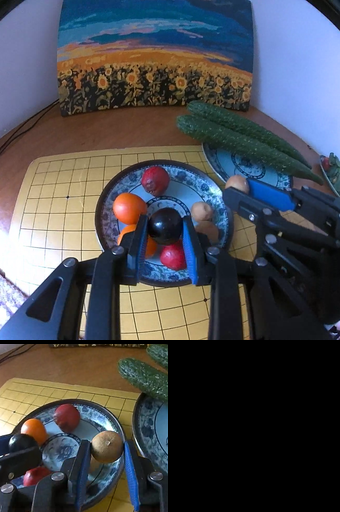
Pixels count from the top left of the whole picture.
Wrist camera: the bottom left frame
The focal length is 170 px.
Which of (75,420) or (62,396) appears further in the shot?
(62,396)

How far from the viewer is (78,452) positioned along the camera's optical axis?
107mm

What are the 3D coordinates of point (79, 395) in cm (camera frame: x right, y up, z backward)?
(-0.7, 4.8, -25.0)

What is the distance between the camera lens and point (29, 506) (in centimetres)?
7.4

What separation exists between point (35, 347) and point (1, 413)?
0.254 metres

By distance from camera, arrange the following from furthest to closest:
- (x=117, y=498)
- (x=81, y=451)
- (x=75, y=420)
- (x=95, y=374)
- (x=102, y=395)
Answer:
(x=95, y=374), (x=102, y=395), (x=75, y=420), (x=117, y=498), (x=81, y=451)

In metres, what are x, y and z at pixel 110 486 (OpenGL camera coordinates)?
(0.022, -0.054, -0.146)

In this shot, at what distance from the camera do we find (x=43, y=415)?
0.744ft

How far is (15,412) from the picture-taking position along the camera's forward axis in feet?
0.856

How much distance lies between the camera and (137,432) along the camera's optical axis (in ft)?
0.552

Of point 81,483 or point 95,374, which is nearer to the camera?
point 81,483

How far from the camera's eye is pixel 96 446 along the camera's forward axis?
11.7cm

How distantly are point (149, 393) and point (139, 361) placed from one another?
0.044 m

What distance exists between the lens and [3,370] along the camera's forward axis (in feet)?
1.260

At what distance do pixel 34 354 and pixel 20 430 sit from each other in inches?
10.46

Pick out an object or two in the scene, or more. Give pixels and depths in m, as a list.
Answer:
- brown round fruit [107, 446]: 0.114 m

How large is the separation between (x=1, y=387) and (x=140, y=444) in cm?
30.1

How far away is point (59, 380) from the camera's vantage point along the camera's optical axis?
293mm
